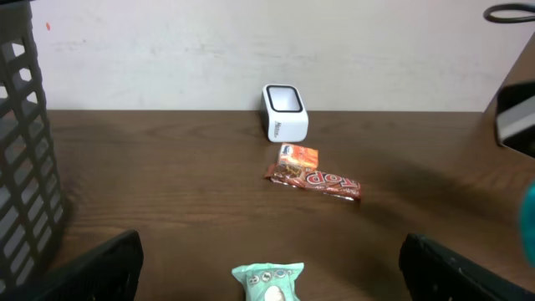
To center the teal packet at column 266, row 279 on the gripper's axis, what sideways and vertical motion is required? 0.3 centimetres left and 19.0 centimetres down should do it.
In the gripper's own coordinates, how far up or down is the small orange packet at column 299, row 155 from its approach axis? The up/down move of the end effector in its own frame that lines it up with the small orange packet at column 299, row 155 is 16.6 centimetres down.
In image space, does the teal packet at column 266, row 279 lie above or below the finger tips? The teal packet at column 266, row 279 appears below the finger tips in the picture.
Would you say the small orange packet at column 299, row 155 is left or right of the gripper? Pretty sure it's right.
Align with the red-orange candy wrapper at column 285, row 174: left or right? Looks like right.
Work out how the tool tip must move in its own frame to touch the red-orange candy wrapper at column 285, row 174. The fingertips will meet the red-orange candy wrapper at column 285, row 174 after a gripper-frame move of 2.8 centimetres right, 17.9 centimetres down and 34.7 centimetres forward.
